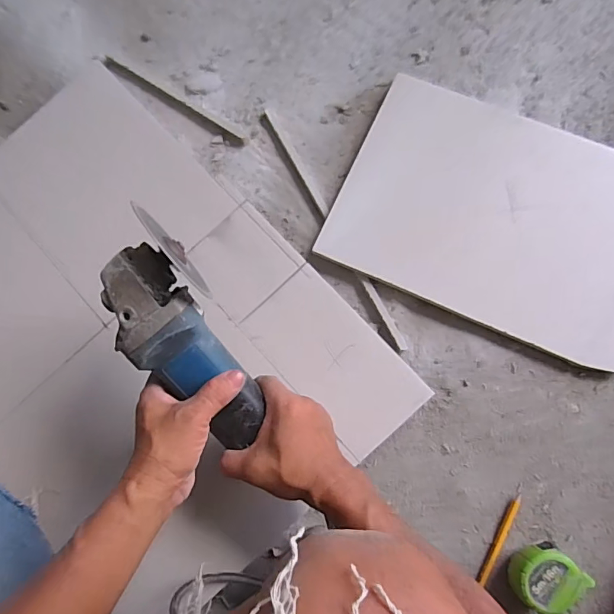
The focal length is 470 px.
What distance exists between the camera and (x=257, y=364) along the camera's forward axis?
1.712ft

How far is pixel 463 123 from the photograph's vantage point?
0.589m

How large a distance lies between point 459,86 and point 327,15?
0.639 feet

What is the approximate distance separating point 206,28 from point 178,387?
51.4cm

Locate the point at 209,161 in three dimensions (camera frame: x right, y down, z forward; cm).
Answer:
(-12.9, -18.0, 62.1)

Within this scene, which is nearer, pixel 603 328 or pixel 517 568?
pixel 517 568

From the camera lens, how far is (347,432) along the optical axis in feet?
1.639

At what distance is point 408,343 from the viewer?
56.0cm

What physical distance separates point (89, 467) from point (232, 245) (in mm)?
312

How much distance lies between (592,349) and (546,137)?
0.810ft

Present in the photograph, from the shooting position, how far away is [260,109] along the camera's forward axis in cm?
63.7

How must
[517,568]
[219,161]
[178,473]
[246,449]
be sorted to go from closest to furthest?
[178,473] < [246,449] < [517,568] < [219,161]

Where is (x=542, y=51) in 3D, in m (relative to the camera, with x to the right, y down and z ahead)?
(0.280, -0.301, 0.630)

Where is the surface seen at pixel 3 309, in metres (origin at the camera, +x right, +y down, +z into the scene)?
(-0.366, 0.007, 0.537)

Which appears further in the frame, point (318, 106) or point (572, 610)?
point (318, 106)

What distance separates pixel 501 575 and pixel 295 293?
1.260 ft

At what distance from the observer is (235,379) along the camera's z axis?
15.61 inches

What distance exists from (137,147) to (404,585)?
0.604m

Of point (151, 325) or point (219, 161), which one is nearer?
point (151, 325)

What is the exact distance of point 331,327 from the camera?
1.734 ft

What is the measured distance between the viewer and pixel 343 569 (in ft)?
0.591

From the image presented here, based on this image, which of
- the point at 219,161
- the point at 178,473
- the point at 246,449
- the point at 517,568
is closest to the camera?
the point at 178,473

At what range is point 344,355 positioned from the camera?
521 millimetres
